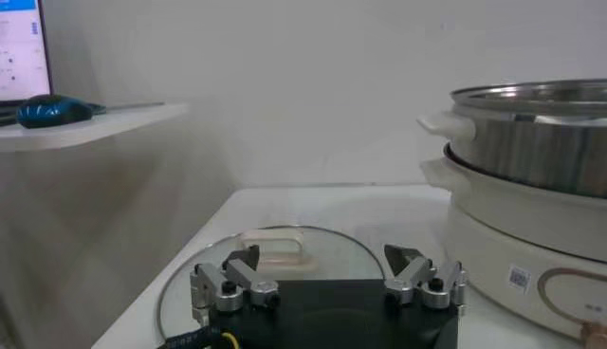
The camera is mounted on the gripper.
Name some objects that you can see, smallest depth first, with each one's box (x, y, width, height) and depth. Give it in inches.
stainless steel steamer pot: [418, 80, 189, 118]; 10.0 in
white electric cooker: [422, 148, 185, 197]; 11.2 in
blue computer mouse: [16, 95, 86, 33]; 15.1 in
glass pot lid: [156, 226, 228, 113]; 15.4 in
glass pot lid: [451, 80, 156, 39]; 16.9 in
white electric cooker: [94, 185, 486, 164]; 21.9 in

